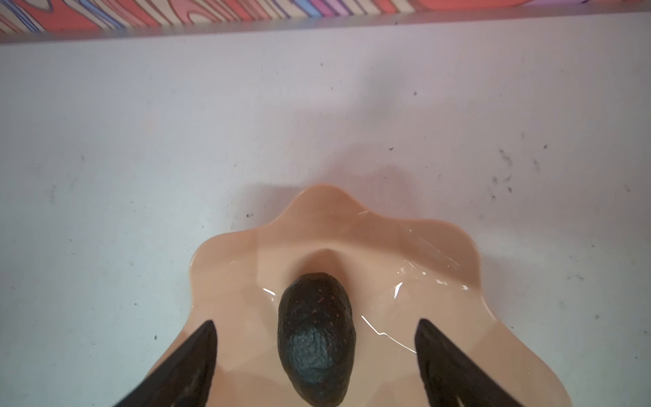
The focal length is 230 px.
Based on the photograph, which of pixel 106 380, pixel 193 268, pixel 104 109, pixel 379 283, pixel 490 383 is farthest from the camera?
pixel 104 109

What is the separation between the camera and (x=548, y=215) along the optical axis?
20.7cm

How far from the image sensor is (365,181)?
0.759 ft

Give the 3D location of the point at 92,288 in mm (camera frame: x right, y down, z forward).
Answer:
(-234, 85, 241)

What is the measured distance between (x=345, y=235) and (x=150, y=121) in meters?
0.271

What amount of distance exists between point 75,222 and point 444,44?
45.9cm

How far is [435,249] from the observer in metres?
0.157

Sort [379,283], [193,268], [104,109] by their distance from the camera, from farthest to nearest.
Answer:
[104,109] > [379,283] > [193,268]

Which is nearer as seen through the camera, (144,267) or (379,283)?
(379,283)

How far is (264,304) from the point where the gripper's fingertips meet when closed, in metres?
0.119

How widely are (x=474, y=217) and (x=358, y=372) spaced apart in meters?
0.167

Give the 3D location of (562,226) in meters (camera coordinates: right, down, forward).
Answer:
(0.223, 0.020, 0.204)

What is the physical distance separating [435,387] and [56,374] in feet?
1.144

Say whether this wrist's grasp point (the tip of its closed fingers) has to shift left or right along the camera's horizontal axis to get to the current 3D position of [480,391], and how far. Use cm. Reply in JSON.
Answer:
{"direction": "right", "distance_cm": 4.5}

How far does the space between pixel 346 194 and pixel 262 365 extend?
0.506ft

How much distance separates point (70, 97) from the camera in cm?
30.1

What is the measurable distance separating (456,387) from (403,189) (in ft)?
0.577

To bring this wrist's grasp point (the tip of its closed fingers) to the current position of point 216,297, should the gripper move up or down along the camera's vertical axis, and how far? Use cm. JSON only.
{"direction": "down", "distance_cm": 2.0}

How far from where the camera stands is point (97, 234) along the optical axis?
0.254 m

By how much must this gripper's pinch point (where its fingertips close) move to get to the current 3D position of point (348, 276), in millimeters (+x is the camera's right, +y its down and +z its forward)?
(32, 10, 104)

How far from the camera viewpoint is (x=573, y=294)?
7.55 inches

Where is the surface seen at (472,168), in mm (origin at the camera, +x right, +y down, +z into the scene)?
(156, -31, 223)

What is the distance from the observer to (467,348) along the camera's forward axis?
6.31 inches

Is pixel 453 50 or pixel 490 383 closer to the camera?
pixel 490 383

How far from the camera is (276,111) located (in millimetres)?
261

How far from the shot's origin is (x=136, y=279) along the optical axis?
0.238 m

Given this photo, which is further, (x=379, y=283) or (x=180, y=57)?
(x=180, y=57)
